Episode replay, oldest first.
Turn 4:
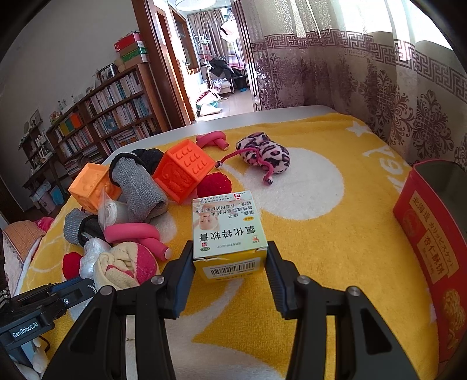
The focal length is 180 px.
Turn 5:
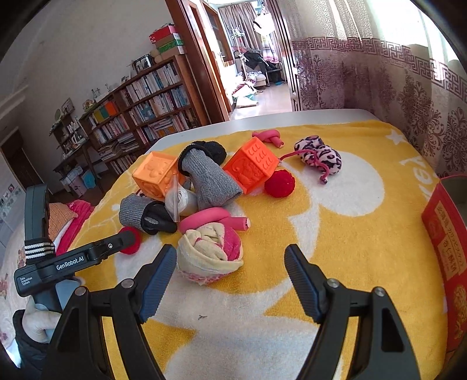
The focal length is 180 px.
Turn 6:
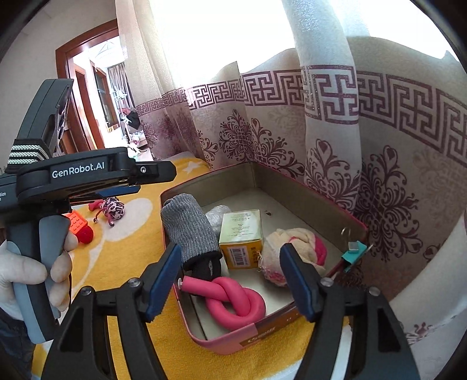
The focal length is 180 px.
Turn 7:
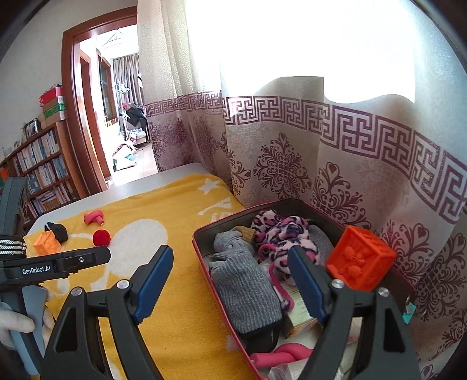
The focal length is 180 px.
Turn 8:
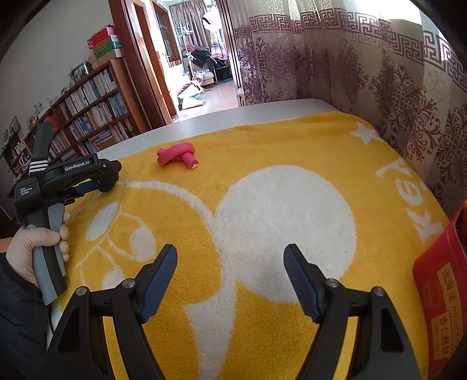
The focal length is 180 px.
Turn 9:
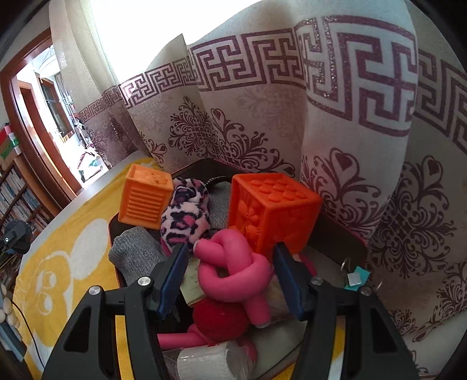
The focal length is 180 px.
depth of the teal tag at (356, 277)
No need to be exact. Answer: Approx. 9 cm
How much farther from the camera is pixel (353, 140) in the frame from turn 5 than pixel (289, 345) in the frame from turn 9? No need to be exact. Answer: 19 cm
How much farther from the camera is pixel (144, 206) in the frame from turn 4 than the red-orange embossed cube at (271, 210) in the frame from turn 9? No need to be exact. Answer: 6 cm
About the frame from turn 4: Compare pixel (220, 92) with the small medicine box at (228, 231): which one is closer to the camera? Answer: The small medicine box at (228, 231)
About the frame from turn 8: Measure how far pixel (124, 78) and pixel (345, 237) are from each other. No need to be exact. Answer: Approx. 168 cm
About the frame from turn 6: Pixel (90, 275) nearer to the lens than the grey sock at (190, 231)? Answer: No
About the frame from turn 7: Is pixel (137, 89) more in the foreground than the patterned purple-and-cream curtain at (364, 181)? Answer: No
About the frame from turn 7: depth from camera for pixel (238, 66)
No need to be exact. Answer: Approx. 22 cm
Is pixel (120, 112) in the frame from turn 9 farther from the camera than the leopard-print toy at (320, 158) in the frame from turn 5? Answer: Yes
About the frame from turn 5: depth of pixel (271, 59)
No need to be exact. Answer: Approx. 315 cm
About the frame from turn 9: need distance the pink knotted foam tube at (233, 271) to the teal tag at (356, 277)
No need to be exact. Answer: Approx. 8 cm
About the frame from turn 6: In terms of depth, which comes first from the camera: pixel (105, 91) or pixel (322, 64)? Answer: Pixel (322, 64)
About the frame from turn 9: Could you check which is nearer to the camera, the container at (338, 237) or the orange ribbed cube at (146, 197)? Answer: The container
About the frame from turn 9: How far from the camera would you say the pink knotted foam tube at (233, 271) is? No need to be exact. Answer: Approx. 10 cm
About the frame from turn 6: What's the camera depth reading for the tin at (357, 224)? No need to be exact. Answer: Approx. 14 cm
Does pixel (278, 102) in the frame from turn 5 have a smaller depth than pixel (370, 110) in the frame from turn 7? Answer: No
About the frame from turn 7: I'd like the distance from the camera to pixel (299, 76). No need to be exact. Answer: Approx. 22 cm
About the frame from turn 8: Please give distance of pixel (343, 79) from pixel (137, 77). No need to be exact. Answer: Approx. 158 cm
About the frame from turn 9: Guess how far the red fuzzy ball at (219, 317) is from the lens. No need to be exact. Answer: Approx. 9 cm
